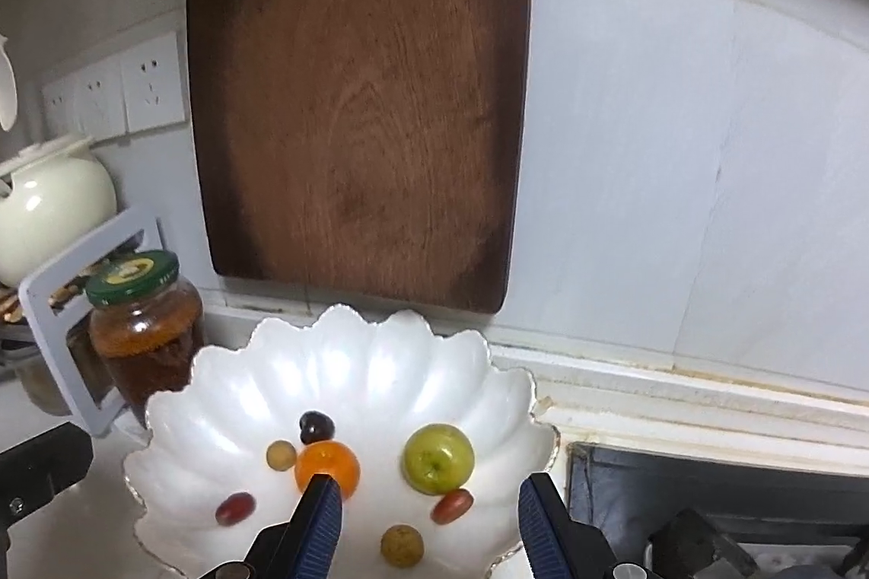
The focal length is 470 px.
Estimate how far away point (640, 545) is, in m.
0.28
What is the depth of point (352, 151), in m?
0.31
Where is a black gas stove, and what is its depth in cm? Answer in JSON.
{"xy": [804, 566], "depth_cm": 20.1}
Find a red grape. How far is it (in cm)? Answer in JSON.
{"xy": [235, 509], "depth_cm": 28.8}
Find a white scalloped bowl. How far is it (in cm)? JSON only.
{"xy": [363, 361], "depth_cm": 40.2}
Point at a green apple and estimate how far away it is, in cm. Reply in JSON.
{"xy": [437, 459], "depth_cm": 29.8}
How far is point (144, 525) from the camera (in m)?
0.22
